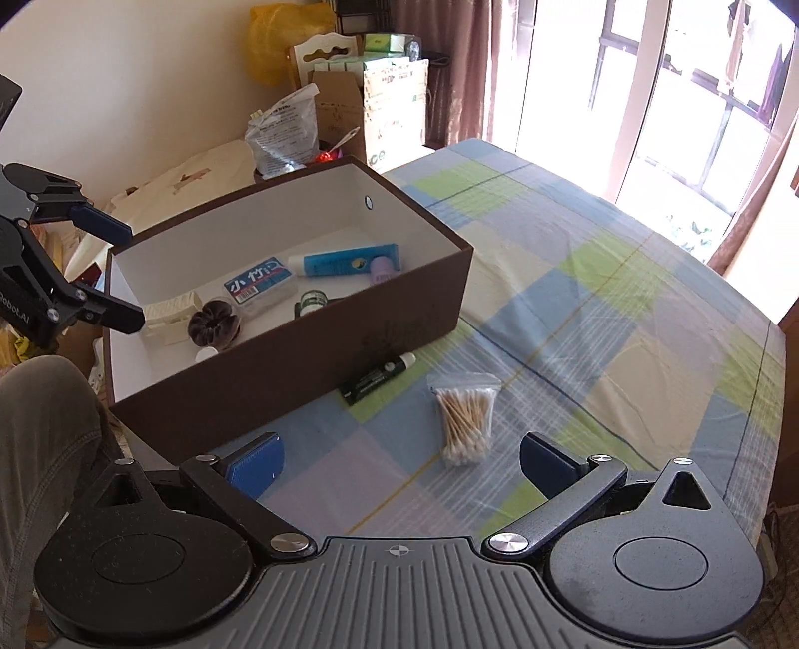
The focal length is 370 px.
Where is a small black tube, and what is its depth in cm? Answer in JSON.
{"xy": [377, 377], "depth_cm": 37.0}
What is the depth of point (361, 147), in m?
1.191
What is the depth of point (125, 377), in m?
0.273
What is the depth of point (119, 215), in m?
1.149
